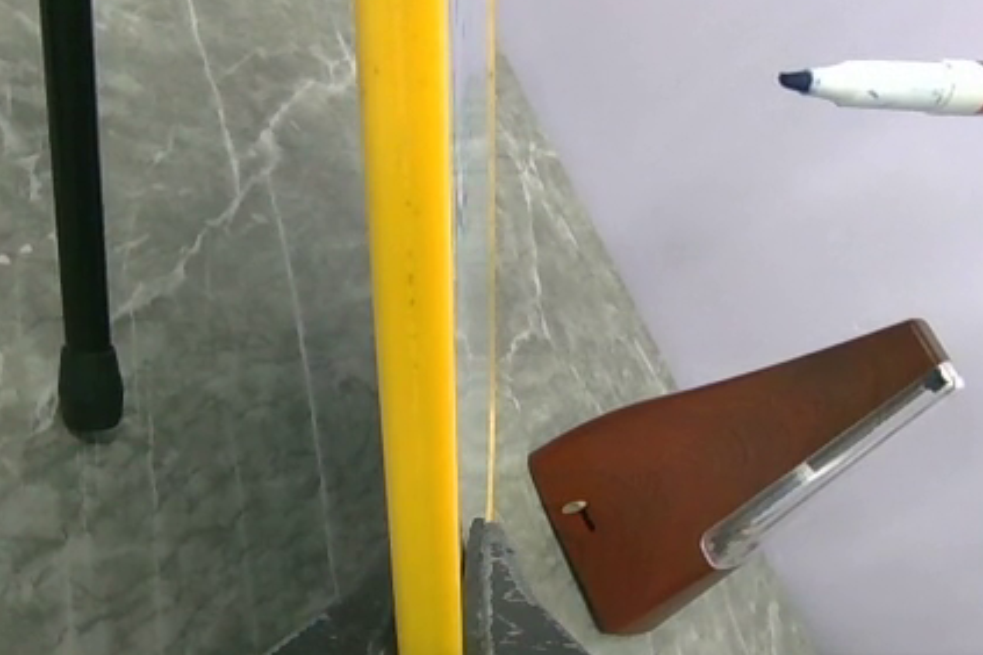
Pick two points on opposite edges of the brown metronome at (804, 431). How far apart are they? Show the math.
Actual span ≈ 19.9 cm
Edge pixels: (566, 551), (946, 361)
Span in the image = √((946 - 566)² + (551 - 361)²) = 425 px
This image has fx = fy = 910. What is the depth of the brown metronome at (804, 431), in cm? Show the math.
Distance from the camera = focal length · actual span / span in the image = 910 · 19.9 / 425 = 42.6 cm
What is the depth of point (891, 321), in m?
0.680
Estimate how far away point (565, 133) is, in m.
0.791
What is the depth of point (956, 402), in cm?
66.5
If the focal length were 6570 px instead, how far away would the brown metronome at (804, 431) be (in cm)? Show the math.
Distance from the camera = focal length · actual span / span in the image = 6570 · 19.9 / 425 = 307.6 cm
